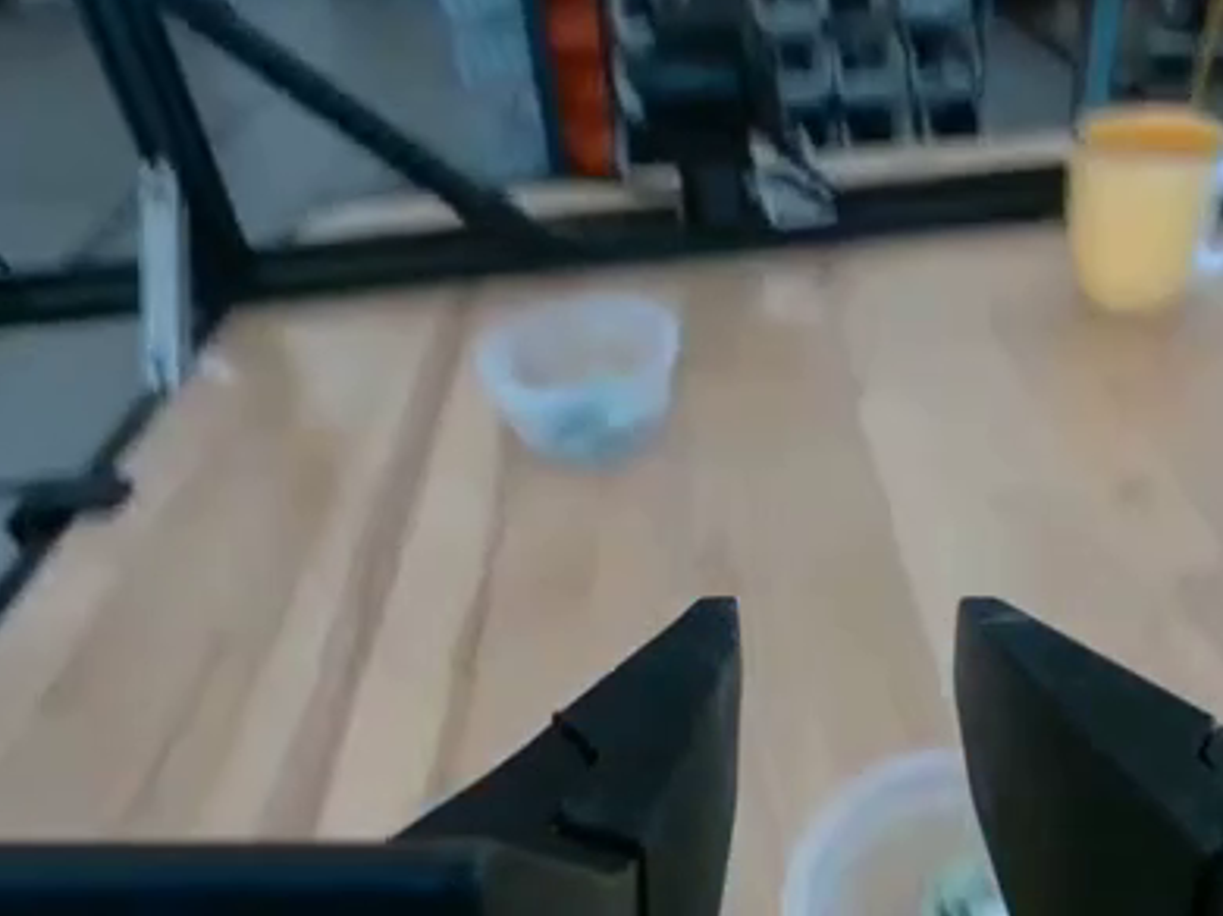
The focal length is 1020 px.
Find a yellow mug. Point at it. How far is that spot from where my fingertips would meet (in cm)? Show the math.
Where the fingertips would meet: at (845, 637), depth ≈ 10.9 cm
Yellow mug: at (1155, 174), depth ≈ 54.7 cm
Forward = object depth − fingertip depth = 54.7 − 10.9 = 43.8 cm
Right of the fingertips ≈ 21.1 cm
Down from the fingertips ≈ -17.5 cm
Straight-line distance = √(forward² + right² + down²) = √(43.8² + 21.1² + (-17.5)²) = 51.7 cm
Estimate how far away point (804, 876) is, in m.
0.277
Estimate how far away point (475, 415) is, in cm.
58.1
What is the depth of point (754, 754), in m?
0.374
